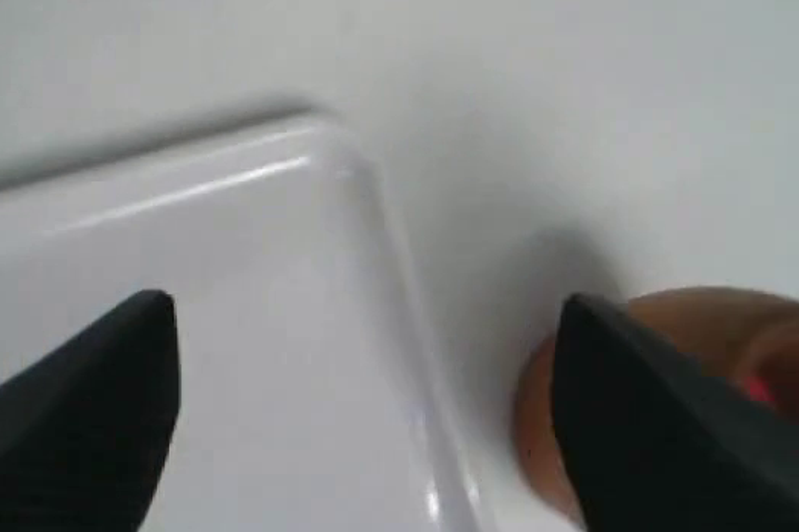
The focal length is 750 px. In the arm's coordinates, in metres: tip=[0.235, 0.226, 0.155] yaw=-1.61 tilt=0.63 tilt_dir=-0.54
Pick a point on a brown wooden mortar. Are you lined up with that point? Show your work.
Brown wooden mortar: at (726, 325)
Where the gripper would land if lowered vertically: (197, 344)
Gap right in the image ≈ 0.149 m
Gap up in the image ≈ 0.011 m
Image right, in the arm's axes = (cos(yaw), sin(yaw)) = (cos(-1.61), sin(-1.61)) = (-0.039, -0.999)
Image up, in the arm's axes = (-sin(yaw), cos(yaw)) = (0.999, -0.039)
Move = gap right · image right + gap up · image up = 0.149 · (-0.039, -0.999) + 0.011 · (0.999, -0.039) = (0.005, -0.149) m
New position = tip + move = (0.235, 0.226) + (0.005, -0.149) = (0.240, 0.077) m
Length of the move = √(0.005² + (-0.149)²) = 0.149 m
Lined up (within 0.02 m)? 0.149 ≥ 0.02, so no
